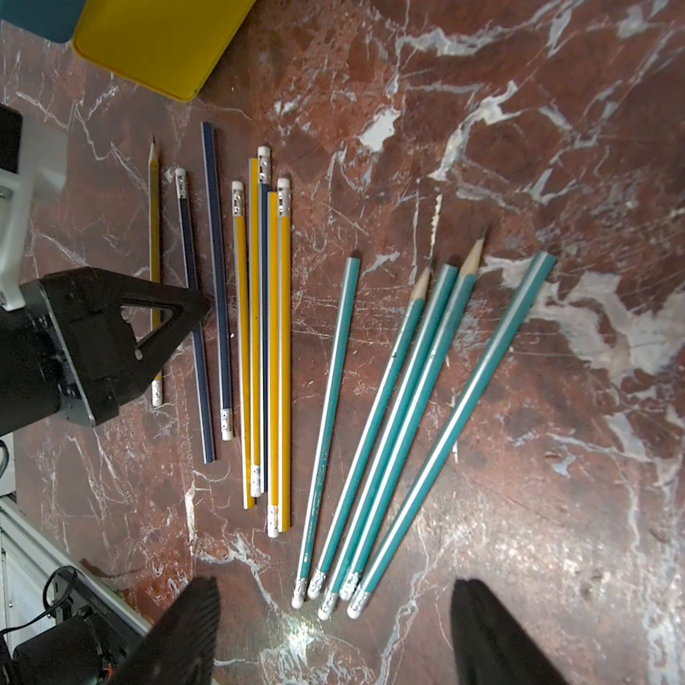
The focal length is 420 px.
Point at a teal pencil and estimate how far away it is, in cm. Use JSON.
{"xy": [541, 264], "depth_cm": 15.3}
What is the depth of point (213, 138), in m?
0.266
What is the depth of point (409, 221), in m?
0.190
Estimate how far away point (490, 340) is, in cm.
16.7
